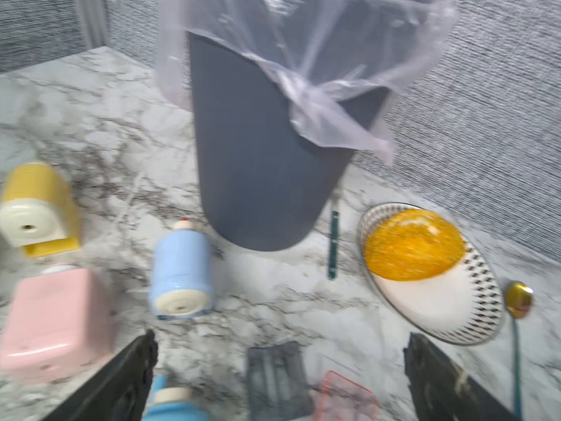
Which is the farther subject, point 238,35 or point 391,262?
point 391,262

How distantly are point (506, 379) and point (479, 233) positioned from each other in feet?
0.84

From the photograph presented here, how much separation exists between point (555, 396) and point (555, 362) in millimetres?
51

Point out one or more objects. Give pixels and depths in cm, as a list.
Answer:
- grey tray [277,381]: 27.9 cm

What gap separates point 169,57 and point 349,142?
0.575 feet

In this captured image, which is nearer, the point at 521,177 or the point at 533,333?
the point at 533,333

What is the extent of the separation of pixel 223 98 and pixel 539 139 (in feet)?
1.63

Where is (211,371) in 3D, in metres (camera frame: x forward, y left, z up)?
(0.272, 0.070, -0.151)

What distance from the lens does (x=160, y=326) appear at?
0.29 meters

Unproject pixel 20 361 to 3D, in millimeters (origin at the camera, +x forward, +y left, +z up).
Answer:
(185, 179, -97)

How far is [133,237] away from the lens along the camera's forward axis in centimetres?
34.8

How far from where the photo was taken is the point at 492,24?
1.138ft

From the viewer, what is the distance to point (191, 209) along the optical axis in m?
0.40

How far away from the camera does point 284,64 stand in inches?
6.76

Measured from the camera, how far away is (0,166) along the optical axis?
37.1 cm

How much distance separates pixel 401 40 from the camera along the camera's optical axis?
0.569 ft

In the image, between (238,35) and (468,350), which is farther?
(468,350)

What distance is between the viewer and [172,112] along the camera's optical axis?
1.797 feet
